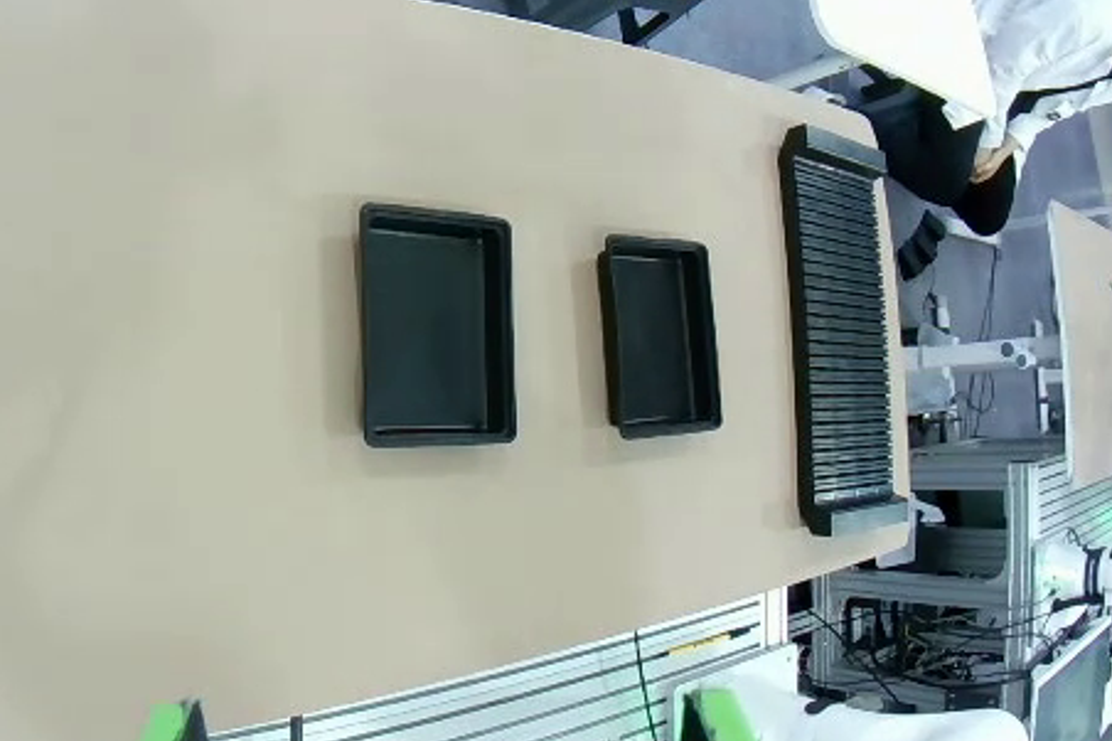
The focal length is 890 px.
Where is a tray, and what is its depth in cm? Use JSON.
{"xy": [431, 267], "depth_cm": 72.7}
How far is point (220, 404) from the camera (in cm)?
63.7
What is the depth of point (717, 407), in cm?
86.4
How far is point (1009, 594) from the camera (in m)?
1.726
